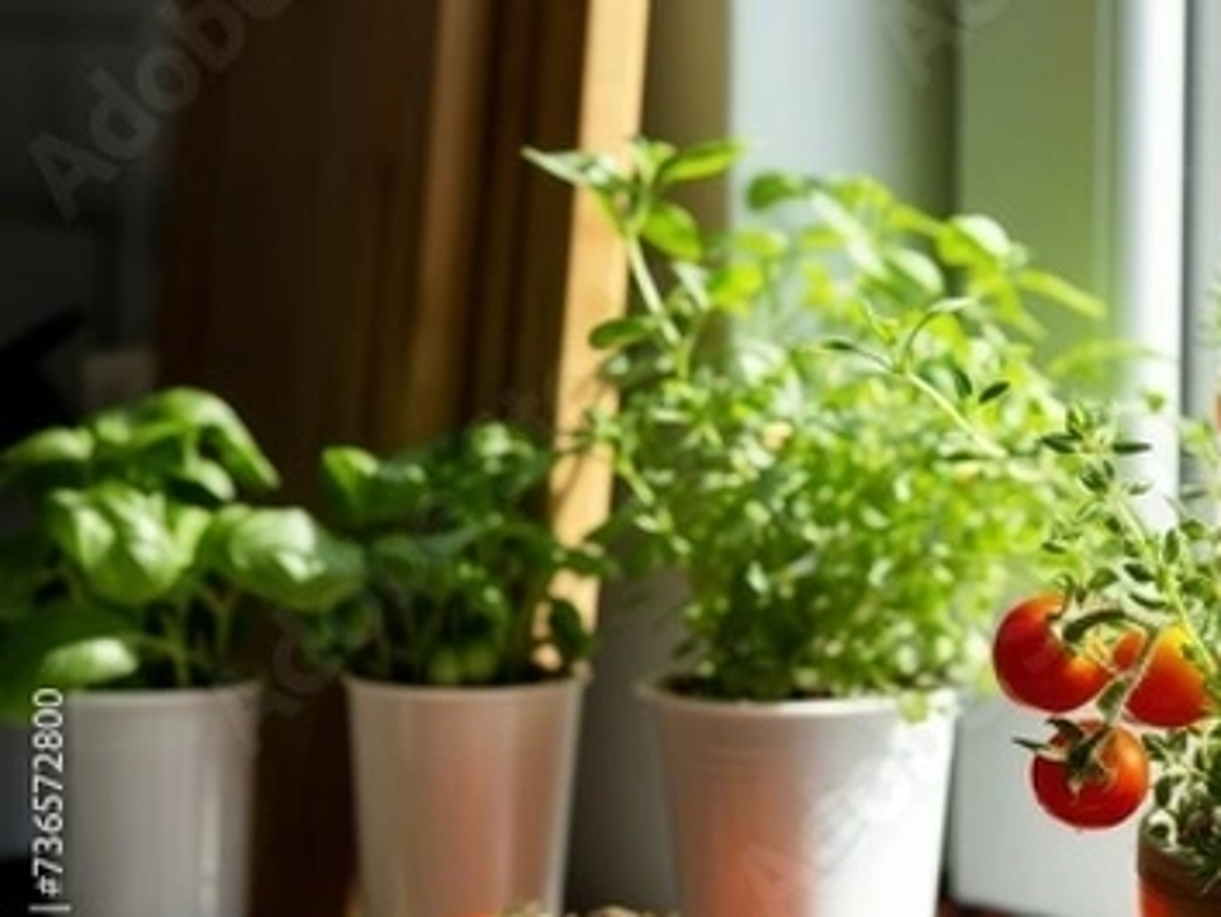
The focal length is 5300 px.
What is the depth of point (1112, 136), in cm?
184.4
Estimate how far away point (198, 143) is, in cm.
209.9
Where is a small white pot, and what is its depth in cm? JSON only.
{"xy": [811, 821], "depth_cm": 177.1}
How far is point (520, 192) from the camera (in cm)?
191.5
